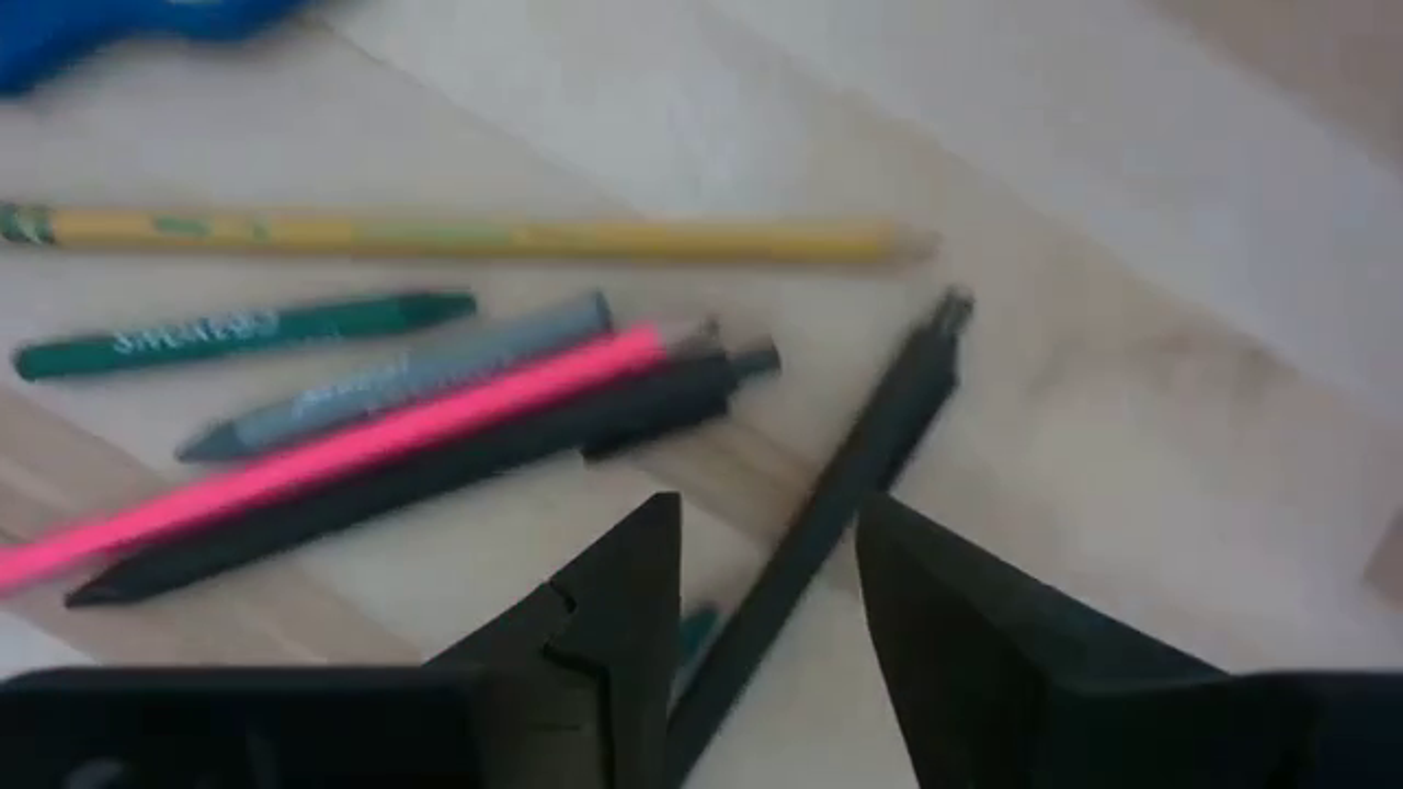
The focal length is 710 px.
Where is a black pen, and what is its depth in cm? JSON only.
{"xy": [823, 527], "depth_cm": 14.0}
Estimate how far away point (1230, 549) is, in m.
0.14
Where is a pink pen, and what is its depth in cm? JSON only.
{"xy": [351, 459], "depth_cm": 13.7}
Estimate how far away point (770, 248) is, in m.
0.14
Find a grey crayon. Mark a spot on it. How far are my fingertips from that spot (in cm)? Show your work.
Where the fingertips would meet: pixel (771, 520), depth ≈ 10.9 cm
Grey crayon: pixel (406, 378), depth ≈ 13.9 cm
Ahead = object depth − fingertip depth = 13.9 − 10.9 = 3.0 cm
Right of the fingertips ≈ -6.9 cm
Down from the fingertips ≈ -2.3 cm
Straight-line distance = √(ahead² + right² + down²) = √(3.0² + (-6.9)² + (-2.3)²) = 7.9 cm
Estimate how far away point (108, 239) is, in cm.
13.9
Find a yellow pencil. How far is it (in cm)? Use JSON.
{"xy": [459, 233], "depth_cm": 14.0}
